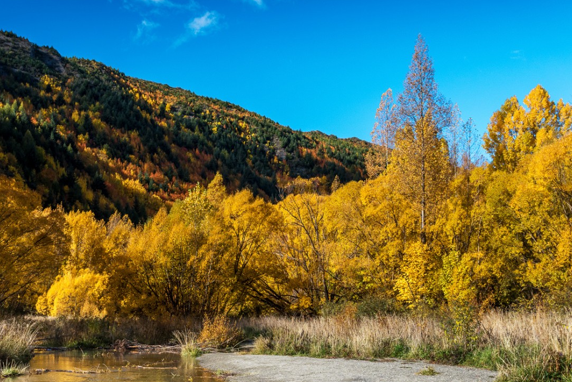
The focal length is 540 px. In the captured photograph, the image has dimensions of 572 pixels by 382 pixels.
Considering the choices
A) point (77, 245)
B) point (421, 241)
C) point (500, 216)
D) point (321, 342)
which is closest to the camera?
point (321, 342)

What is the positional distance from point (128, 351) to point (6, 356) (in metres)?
8.43

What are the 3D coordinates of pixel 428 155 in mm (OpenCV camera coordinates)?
(6535, -1535, 26151)

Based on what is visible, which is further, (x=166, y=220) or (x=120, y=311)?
(x=166, y=220)

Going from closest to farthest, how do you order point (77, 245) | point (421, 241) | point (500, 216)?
point (421, 241) → point (500, 216) → point (77, 245)

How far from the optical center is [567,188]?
2753cm

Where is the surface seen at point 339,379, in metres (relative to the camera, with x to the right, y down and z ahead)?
(1.35, 4.82, 13.70)

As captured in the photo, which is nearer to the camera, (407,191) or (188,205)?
(407,191)

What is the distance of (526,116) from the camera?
4371cm

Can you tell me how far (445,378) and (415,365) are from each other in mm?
2648

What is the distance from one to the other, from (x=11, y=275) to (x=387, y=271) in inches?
698

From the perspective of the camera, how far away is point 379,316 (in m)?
21.8

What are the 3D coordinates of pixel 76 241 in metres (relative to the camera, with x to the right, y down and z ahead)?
(-14.81, 3.61, 36.96)

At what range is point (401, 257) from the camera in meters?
26.3

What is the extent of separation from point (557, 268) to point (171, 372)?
731 inches

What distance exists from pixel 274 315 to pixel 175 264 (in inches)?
254

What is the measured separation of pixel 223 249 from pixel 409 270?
478 inches

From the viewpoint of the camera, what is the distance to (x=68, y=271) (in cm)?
3315

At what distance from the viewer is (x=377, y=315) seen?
21.8m

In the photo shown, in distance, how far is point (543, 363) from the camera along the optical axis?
11593 millimetres

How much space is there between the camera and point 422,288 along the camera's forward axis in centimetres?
2312

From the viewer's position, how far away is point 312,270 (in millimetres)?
30586

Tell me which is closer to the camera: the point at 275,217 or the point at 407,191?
the point at 407,191
